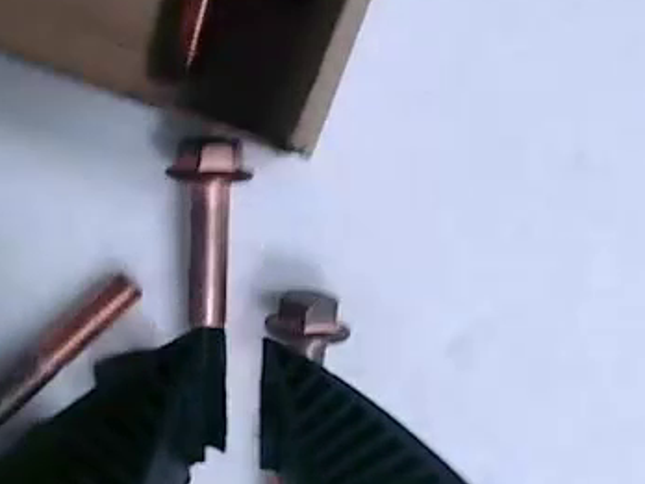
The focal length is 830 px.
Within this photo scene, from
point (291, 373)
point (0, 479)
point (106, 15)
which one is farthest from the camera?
point (106, 15)

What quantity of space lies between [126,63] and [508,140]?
0.096 m

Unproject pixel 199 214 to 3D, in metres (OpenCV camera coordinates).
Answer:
(-0.029, -0.007, 0.196)

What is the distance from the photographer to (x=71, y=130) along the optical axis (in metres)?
0.203

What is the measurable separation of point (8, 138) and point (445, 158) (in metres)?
0.108

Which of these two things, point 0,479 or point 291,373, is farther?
point 291,373

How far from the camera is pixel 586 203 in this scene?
21.1cm

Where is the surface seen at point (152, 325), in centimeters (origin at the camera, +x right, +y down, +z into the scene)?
(-4.3, 2.1, 20.9)

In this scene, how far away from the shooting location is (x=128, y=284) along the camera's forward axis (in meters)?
0.202

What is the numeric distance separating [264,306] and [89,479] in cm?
11.4

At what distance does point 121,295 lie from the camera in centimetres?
20.1

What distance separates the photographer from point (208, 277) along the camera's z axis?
0.199 metres

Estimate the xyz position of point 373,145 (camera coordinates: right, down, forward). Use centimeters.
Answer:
(1.3, -2.4, 20.8)

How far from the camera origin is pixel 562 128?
20.9 cm

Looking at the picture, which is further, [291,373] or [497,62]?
[497,62]

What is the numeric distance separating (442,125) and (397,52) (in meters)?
0.021

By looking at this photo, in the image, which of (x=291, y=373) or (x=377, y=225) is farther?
(x=377, y=225)

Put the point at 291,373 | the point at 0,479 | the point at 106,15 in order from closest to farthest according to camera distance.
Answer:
the point at 0,479, the point at 291,373, the point at 106,15

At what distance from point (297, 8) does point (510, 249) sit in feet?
0.260

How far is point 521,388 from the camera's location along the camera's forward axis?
0.215 metres

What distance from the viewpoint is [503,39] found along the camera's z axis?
207 mm

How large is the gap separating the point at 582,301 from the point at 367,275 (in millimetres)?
54

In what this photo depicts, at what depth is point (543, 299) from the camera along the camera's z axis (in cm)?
21.3
